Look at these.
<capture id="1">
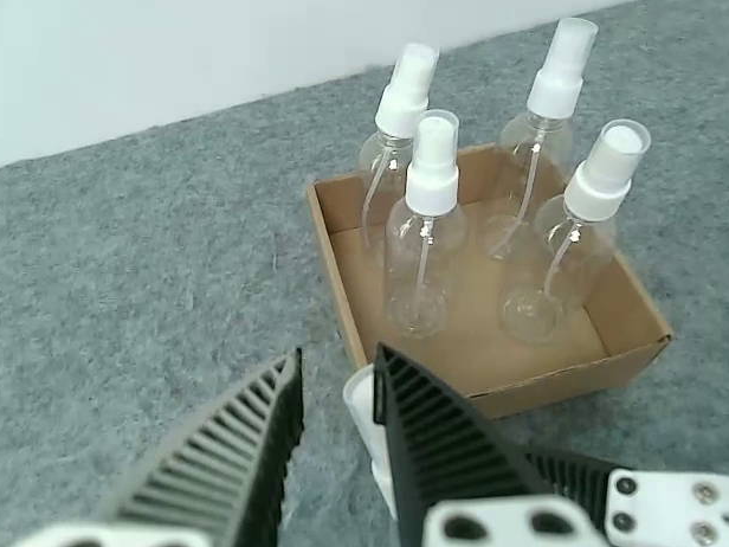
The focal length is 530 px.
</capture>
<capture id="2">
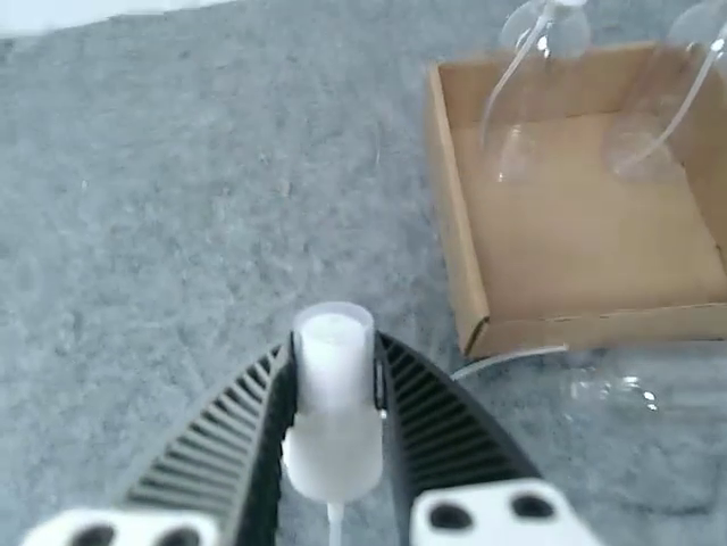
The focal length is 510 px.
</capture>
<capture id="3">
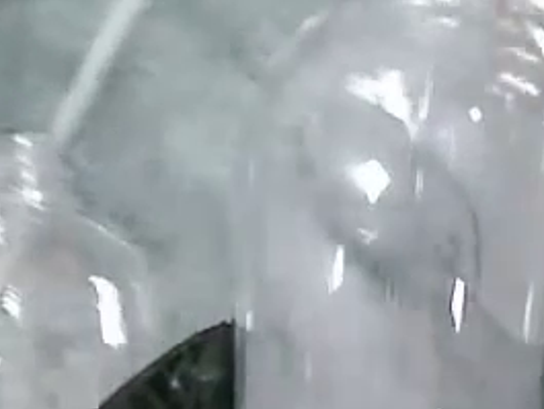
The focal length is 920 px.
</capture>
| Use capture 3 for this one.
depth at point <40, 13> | 0.174m. |
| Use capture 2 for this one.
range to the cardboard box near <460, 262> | 0.275m. |
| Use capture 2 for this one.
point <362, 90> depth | 0.408m. |
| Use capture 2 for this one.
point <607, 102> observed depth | 0.364m. |
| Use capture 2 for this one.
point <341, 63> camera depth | 0.426m. |
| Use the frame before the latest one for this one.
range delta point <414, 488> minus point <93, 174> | -0.297m. |
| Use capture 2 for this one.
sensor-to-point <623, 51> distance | 0.334m. |
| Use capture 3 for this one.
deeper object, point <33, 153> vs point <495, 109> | Point <33, 153>. |
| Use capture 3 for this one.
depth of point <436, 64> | 0.153m. |
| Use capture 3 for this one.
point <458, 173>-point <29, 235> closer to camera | Point <458, 173>. |
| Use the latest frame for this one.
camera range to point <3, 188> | 0.184m. |
